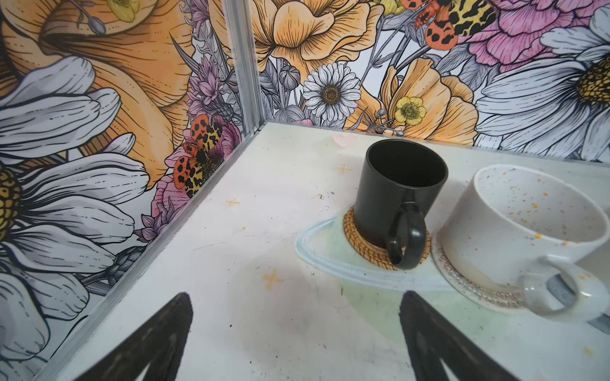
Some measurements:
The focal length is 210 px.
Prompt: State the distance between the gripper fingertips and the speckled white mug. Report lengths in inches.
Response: The gap is 7.4 inches.

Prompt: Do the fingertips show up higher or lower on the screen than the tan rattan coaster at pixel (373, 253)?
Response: In the photo, the fingertips appear lower than the tan rattan coaster at pixel (373, 253).

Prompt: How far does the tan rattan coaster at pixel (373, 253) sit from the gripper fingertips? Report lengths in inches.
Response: Something like 7.5 inches.

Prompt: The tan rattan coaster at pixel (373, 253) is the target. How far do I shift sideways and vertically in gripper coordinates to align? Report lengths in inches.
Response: It's 3.7 inches right and 3.9 inches down in the gripper's frame.

